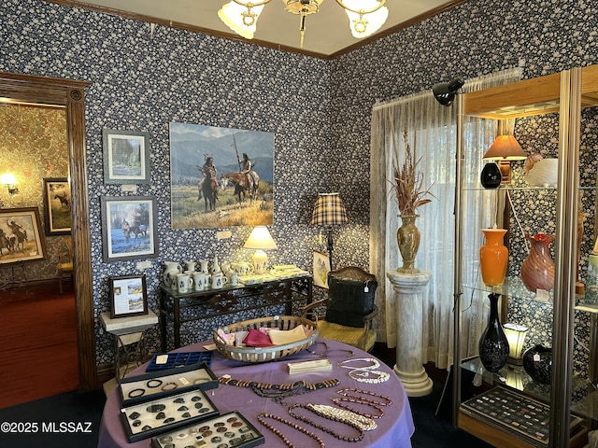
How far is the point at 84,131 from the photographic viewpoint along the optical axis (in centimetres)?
374

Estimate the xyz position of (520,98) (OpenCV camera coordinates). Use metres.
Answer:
(1.36, -0.77, 2.74)

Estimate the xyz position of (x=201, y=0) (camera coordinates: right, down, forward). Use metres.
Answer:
(-0.79, -1.82, 3.64)

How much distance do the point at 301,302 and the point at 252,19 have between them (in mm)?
3624

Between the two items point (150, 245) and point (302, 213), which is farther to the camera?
point (302, 213)

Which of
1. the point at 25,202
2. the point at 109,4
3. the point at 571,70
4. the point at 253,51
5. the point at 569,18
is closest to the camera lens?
the point at 571,70

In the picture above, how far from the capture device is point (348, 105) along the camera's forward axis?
4.91 meters

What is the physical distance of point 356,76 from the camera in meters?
4.77

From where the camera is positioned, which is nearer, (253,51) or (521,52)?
(521,52)

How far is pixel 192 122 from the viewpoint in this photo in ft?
14.1

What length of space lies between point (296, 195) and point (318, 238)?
0.58m

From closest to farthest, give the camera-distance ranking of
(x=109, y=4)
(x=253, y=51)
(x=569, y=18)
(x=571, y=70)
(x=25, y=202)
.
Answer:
(x=571, y=70), (x=569, y=18), (x=109, y=4), (x=253, y=51), (x=25, y=202)

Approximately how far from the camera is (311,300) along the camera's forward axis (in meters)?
4.68

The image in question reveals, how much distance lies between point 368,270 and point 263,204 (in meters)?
1.32

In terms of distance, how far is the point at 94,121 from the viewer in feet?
12.6

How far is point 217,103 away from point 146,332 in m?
2.32

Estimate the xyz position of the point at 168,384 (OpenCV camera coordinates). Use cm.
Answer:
(-60, 74, 208)

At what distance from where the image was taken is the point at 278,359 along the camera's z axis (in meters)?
2.40

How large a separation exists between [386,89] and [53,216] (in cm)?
609

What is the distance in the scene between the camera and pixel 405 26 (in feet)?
13.7

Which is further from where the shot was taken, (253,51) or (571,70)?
(253,51)

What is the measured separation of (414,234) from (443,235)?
441 millimetres

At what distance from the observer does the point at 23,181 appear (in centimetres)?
738
